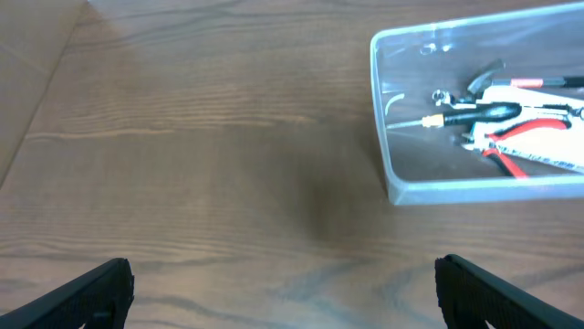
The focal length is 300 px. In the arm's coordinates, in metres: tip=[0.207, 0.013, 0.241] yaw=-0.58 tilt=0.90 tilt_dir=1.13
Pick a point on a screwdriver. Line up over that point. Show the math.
Screwdriver: pixel (495, 112)
Going straight down, the gripper lands at: (333, 291)
Offset right in the image: about 0.190 m
Offset up in the image: about 0.178 m
Image right, in the arm's axes = (cos(yaw), sin(yaw)) = (cos(-0.58), sin(-0.58)) = (0.836, -0.548)
Image up, in the arm's axes = (-sin(yaw), cos(yaw)) = (0.548, 0.836)
Move = offset right * image right + offset up * image up = 0.190 * (0.836, -0.548) + 0.178 * (0.548, 0.836) = (0.256, 0.045) m
New position = tip + move = (0.207, 0.013) + (0.256, 0.045) = (0.463, 0.058) m
Length of the move = sqrt(0.256^2 + 0.045^2) = 0.260 m
Lined up already (within 0.02 m)? 0.260 >= 0.02, so no
